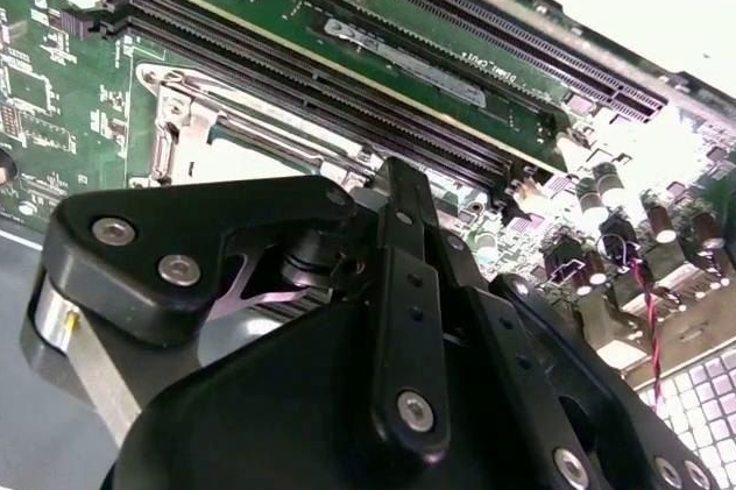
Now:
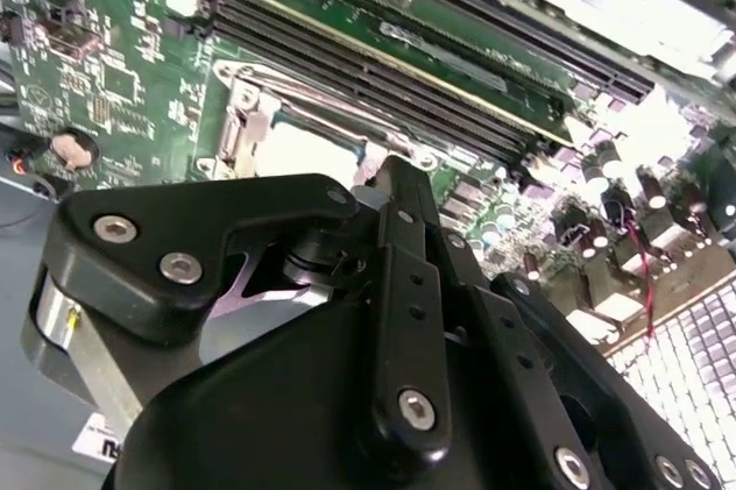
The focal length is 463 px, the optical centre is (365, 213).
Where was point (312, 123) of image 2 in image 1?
[256, 140]
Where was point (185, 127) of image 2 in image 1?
[111, 141]
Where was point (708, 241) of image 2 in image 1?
[725, 281]
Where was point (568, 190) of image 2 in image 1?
[561, 218]
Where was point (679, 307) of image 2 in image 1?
[690, 360]
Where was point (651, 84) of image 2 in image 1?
[664, 99]
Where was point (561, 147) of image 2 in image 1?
[553, 175]
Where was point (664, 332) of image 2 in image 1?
[672, 388]
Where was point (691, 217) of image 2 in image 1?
[703, 251]
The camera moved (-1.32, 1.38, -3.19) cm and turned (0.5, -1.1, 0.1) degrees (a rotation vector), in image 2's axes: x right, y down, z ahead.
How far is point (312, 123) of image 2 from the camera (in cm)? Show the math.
Same point in image 1: (256, 140)
Lens distortion: small
Without the rotation = (256, 140) rotated by (-0.5, 1.1, -0.1) degrees = (265, 145)
Disparity in x = 265 − 312 = -47 px
Pixels from centre = 265 − 365 = -100 px
Depth = (focal length × move right − pixels from centre × move ahead) ÷ disparity = (463 × (-1.32) − (-100) × (-3.19)) ÷ (-47) = (-611.16 − 319) ÷ (-47) = -930.16 ÷ (-47) = 19.8 cm
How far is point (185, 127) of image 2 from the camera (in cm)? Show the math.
Same point in image 1: (111, 141)
Lens distortion: small
Without the rotation = (111, 141) rotated by (-0.5, 1.1, -0.1) degrees = (123, 146)
Disparity in x = 123 − 185 = -62 px
Pixels from centre = 123 − 365 = -242 px
Depth = (focal length × move right − pixels from centre × move ahead) ÷ disparity = (463 × (-1.32) − (-242) × (-3.19)) ÷ (-62) = (-611.16 − 771.98) ÷ (-62) = -1383.14 ÷ (-62) = 22.3 cm
